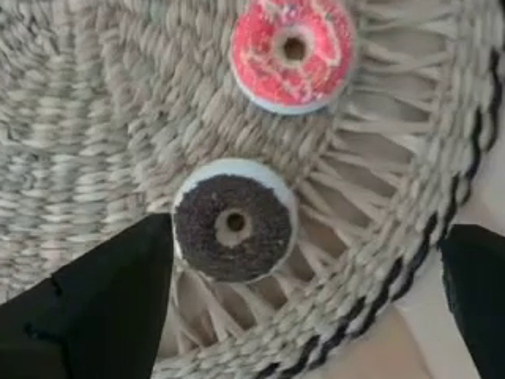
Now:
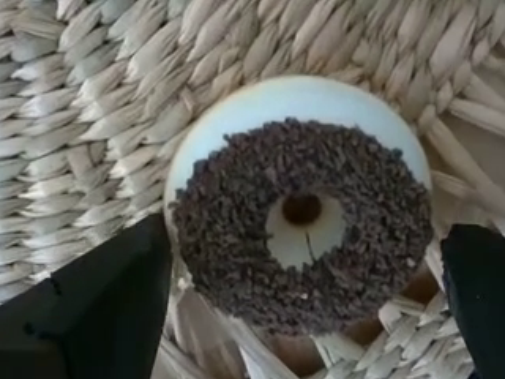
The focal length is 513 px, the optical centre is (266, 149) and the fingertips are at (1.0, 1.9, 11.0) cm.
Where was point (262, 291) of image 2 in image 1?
[211, 254]
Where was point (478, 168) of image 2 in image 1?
[327, 205]
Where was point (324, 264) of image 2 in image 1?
[242, 244]
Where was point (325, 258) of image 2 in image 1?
[242, 241]
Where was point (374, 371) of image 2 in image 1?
[283, 325]
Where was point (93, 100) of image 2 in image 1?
[140, 173]
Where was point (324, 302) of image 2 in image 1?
[240, 260]
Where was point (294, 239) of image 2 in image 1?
[232, 236]
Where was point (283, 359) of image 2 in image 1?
[233, 318]
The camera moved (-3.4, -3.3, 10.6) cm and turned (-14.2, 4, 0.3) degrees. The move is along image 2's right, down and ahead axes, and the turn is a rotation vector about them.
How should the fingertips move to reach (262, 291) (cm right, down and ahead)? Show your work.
Same point in image 1: (211, 254)
Lens distortion: small
With the camera's turn undone = (211, 254) rotated by (14.2, -4, -0.3) degrees = (176, 126)
Shift in y = 126 - 291 = -165 px
Pixels from centre = 126 - 149 = -23 px
Depth = (focal length × move down - pixels from centre × move ahead) / shift = (513 × (-3.3) - (-23) × 10.6) / (-165) = (-1692.9 - (-243.8)) / (-165) = -1449.1 / (-165) = 8.8 cm
Right of the camera = (x - centre x) × depth / focal length = (262 - 266) × 8.8 / 513 = -0.1 cm
Down from the camera = (y - centre y) × depth / focal length = (291 - 149) × 8.8 / 513 = 2.4 cm
Offset = (right, down, depth) - fingertips = (-0.1, 2.4, 8.8) - (1.0, 1.9, 11.0) = (-1.1, 0.5, -2.2) cm
If I closed now, would that point be between the fingertips? yes
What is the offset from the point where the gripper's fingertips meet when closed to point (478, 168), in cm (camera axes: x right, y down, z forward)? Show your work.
Same point in image 1: (327, 205)
Lens distortion: small
With the camera's turn undone = (327, 205) rotated by (14.2, -4, -0.3) degrees = (291, 77)
Shift in x = 291 - 478 = -187 px
Pixels from centre = 291 - 266 = 25 px
Depth = (focal length × move right - pixels from centre × move ahead) / shift = (513 × (-3.4) - 25 × 10.6) / (-187) = (-1744.2 - 265) / (-187) = -2009.2 / (-187) = 10.7 cm
Right of the camera = (x - centre x) × depth / focal length = (478 - 266) × 10.7 / 513 = 4.4 cm
Down from the camera = (y - centre y) × depth / focal length = (168 - 149) × 10.7 / 513 = 0.4 cm
Offset = (right, down, depth) - fingertips = (4.4, 0.4, 10.7) - (1.0, 1.9, 11.0) = (3.4, -1.5, -0.3) cm
If I closed now, would that point be between the fingertips? maybe
